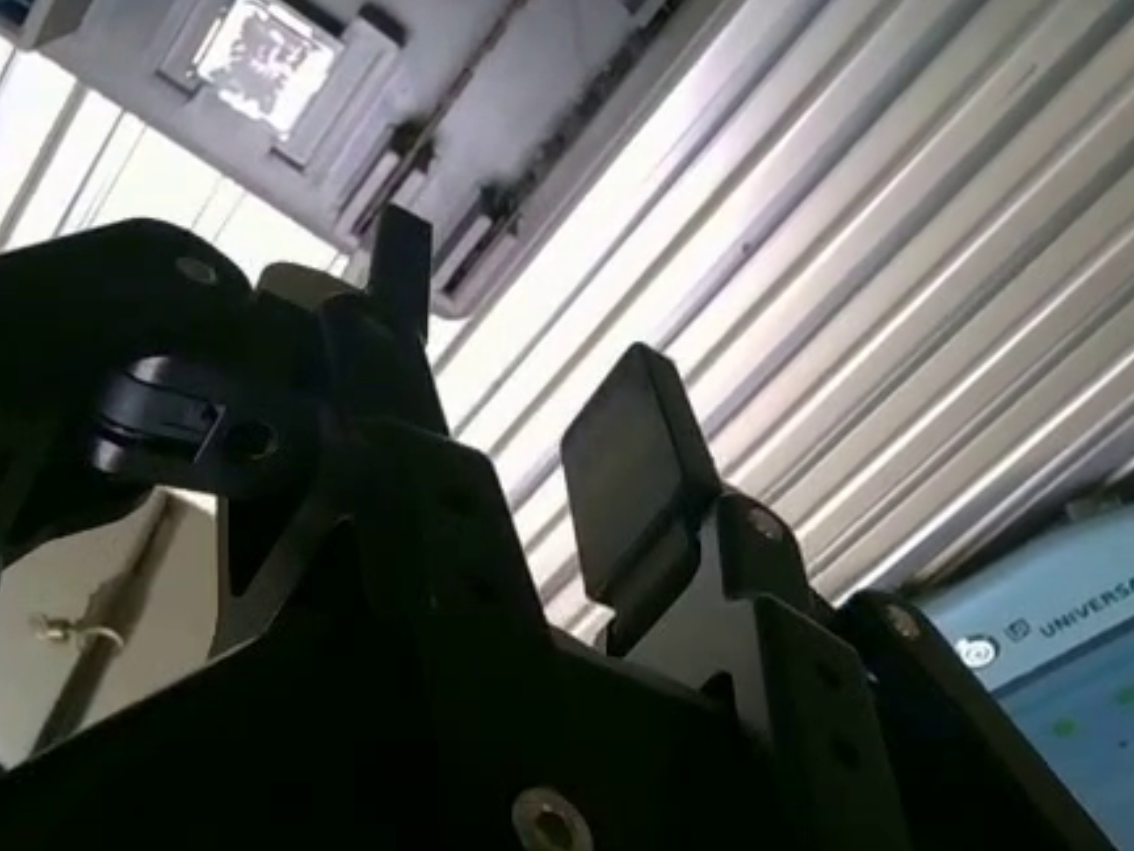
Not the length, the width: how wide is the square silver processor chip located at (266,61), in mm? 36 millimeters.
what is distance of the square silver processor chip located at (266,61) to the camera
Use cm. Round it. 32 centimeters.
